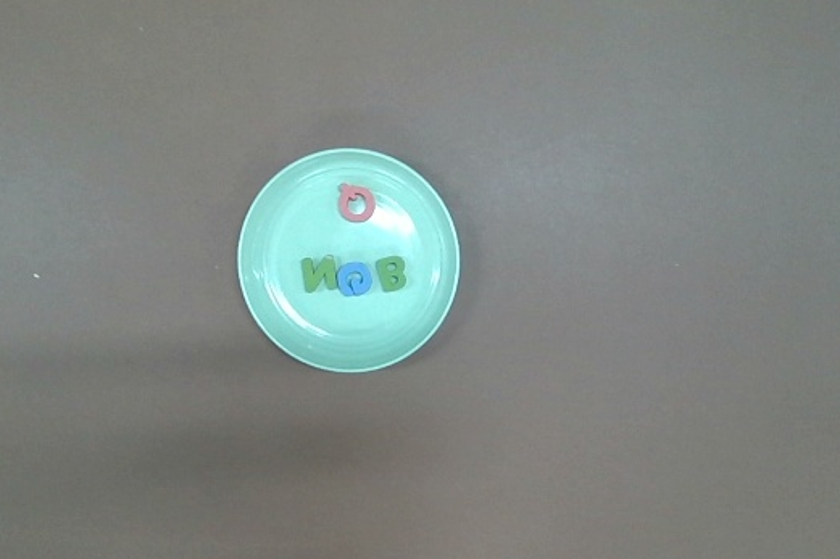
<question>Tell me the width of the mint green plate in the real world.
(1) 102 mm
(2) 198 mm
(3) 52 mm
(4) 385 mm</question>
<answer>2</answer>
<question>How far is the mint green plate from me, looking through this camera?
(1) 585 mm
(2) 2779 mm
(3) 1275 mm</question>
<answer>1</answer>
